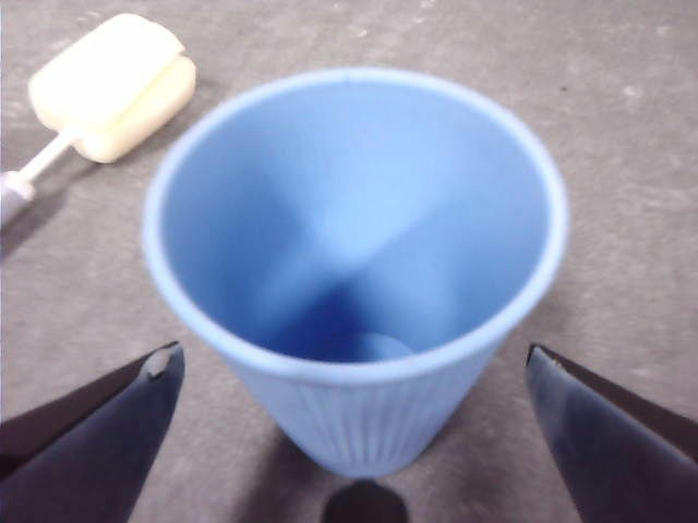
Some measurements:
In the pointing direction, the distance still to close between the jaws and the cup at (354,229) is 24 mm.
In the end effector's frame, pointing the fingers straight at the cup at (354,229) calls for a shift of 1 mm left and 28 mm up.
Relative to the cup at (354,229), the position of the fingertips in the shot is lower.
